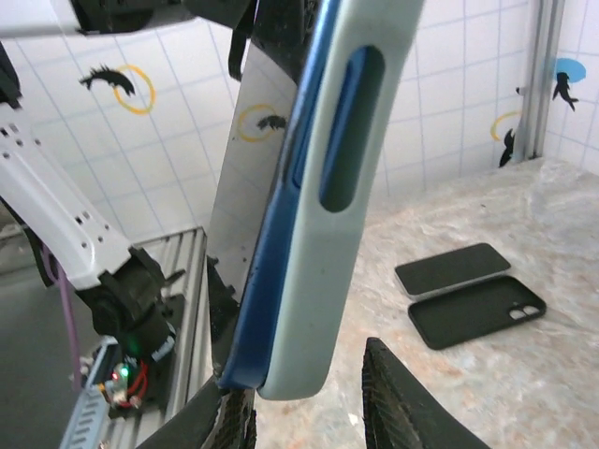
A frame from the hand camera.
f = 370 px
Input: Please estimate the real-world length of the phone case located at 471,312, taking its longest visible dimension. In millimeters, please.
Output: 153 mm
Input: I'd like the real length of the dark phone located at 440,273, please. In millimeters, please.
Output: 145 mm
